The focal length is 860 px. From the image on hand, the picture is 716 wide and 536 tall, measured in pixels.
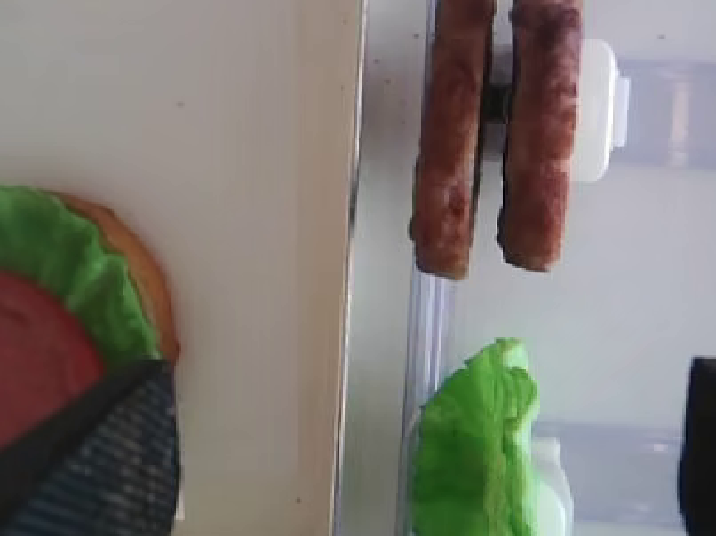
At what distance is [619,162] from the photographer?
0.276 metres

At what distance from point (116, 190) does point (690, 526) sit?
0.233 meters

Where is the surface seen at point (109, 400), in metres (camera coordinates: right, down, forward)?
(-0.029, 0.016, 0.107)

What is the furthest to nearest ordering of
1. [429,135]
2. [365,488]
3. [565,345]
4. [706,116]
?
[365,488] > [565,345] > [706,116] > [429,135]

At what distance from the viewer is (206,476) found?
0.319 metres

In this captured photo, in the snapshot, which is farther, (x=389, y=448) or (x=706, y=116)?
(x=389, y=448)

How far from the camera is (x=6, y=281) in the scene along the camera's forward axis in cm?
28.4

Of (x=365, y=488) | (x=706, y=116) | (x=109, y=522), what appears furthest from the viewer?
(x=365, y=488)

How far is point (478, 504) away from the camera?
0.292m

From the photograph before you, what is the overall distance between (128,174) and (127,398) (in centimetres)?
20.6

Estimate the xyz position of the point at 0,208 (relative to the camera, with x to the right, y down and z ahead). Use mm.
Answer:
(-113, -19, 289)

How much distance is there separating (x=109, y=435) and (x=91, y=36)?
222 mm

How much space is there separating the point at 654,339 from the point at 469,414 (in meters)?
0.067

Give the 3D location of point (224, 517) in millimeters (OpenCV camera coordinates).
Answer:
(-47, 89, 322)

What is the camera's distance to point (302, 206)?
29.4 centimetres

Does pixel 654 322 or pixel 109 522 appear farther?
pixel 654 322

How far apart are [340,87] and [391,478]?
0.450 ft

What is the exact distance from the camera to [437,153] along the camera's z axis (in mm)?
194

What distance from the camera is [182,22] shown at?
0.945ft

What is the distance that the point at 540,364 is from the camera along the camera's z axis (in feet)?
0.964

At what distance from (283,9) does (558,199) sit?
13.2 centimetres

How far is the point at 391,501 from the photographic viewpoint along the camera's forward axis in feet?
1.023
